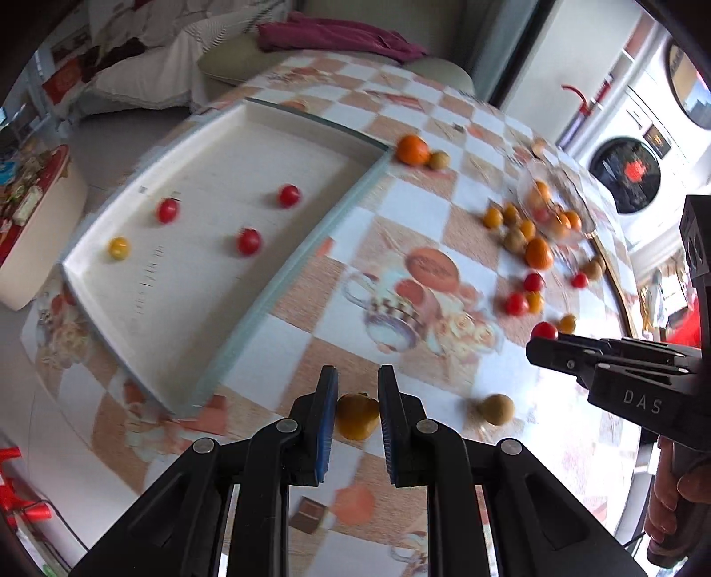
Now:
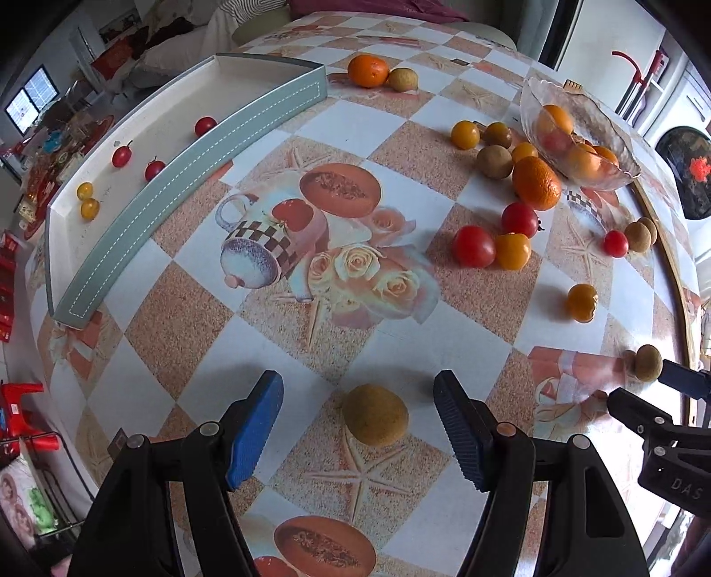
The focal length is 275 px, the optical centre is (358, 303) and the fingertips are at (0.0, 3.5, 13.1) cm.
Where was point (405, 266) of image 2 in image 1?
[484, 322]
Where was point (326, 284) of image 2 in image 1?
[450, 341]
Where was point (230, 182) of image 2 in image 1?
[342, 260]
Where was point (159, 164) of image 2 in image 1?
[253, 233]
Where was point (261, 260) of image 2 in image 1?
[402, 330]
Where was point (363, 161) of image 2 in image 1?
[439, 245]
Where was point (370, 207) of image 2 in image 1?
[455, 283]
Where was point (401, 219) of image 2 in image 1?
[475, 291]
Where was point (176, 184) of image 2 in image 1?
[298, 263]
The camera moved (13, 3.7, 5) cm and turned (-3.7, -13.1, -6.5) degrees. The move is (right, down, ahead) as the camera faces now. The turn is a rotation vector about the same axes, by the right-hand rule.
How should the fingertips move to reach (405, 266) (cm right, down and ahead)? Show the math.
In image 1: (484, 322)
Lens distortion: too large to triangulate
Depth by eye ~ 14.0 cm
Right of the camera = (x - centre x) * depth / focal length = (405 - 358) * 14.0 / 275 = 2.4 cm
Down from the camera = (y - centre y) * depth / focal length = (266 - 303) * 14.0 / 275 = -1.9 cm
Offset = (right, down, depth) - fingertips = (2.4, -1.9, 14.0) - (0.0, 3.5, 13.1) = (2.4, -5.4, 0.9) cm
Would the fingertips close on that exact spot? no
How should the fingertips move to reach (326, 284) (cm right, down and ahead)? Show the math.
In image 1: (450, 341)
Lens distortion: small
With the camera's turn undone = (450, 341) rotated by (3.7, 13.1, 6.5) degrees = (521, 341)
Parallax in x = 521 - 326 = 195 px
Pixels from centre = 521 - 358 = 163 px
Depth = (focal length * move right - pixels from centre * move ahead) / parallax = (275 * 13 - 163 * 5) / 195 = (3575 - 815) / 195 = 2760 / 195 = 14.2 cm
Right of the camera = (x - centre x) * depth / focal length = (326 - 358) * 14.2 / 275 = -1.7 cm
Down from the camera = (y - centre y) * depth / focal length = (284 - 303) * 14.2 / 275 = -1.0 cm
Offset = (right, down, depth) - fingertips = (-1.7, -1.0, 14.2) - (0.0, 3.5, 13.1) = (-1.7, -4.5, 1.1) cm
Would the fingertips close on that exact spot? no
